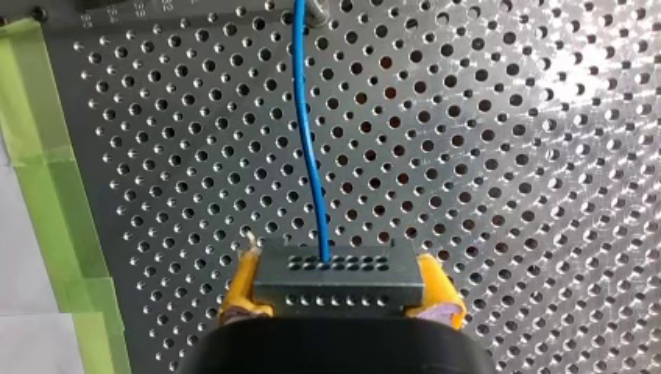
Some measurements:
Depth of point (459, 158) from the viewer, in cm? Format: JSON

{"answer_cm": 32.3}

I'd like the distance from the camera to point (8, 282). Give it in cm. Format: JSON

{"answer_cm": 37.5}

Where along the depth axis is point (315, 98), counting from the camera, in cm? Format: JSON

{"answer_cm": 32.4}

